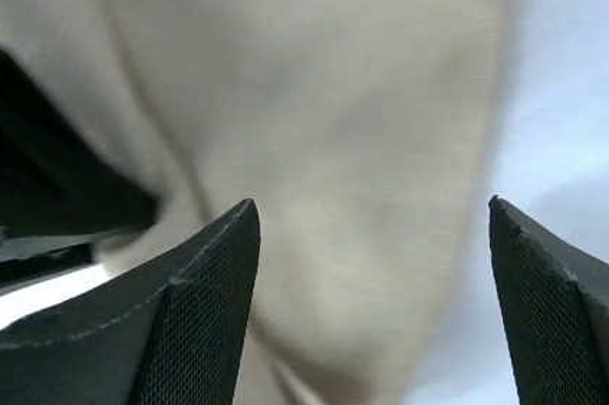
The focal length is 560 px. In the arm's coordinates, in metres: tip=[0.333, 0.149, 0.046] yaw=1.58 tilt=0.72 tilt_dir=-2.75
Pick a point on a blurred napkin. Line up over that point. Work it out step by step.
Blurred napkin: pixel (326, 45)
Spot straight below the gripper: (411, 170)
Offset right in the picture ~ -0.029 m
Offset up in the picture ~ 0.040 m
Picture right, in the arm's axes = (cos(yaw), sin(yaw)) = (cos(1.58), sin(1.58)) = (-0.009, 1.000)
Picture up, in the arm's axes = (-sin(yaw), cos(yaw)) = (-1.000, -0.009)
Move = offset right * picture right + offset up * picture up = -0.029 * (-0.009, 1.000) + 0.040 * (-1.000, -0.009) = (-0.040, -0.029) m
New position = tip + move = (0.333, 0.149) + (-0.040, -0.029) = (0.293, 0.120) m
Length of the move = sqrt((-0.040)**2 + (-0.029)**2) = 0.049 m
Lined up before the move (within 0.02 m)? 0.049 >= 0.02, so no
